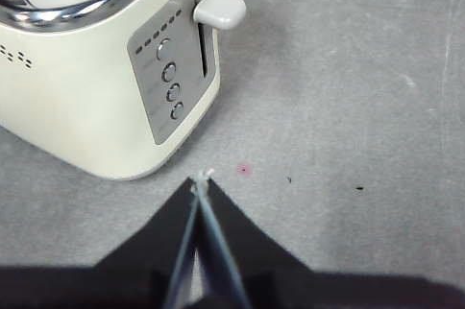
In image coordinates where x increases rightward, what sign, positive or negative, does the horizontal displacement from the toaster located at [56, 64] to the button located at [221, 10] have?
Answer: Positive.
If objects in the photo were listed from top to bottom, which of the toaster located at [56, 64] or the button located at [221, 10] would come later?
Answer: The toaster.
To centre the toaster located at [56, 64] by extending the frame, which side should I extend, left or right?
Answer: Left.
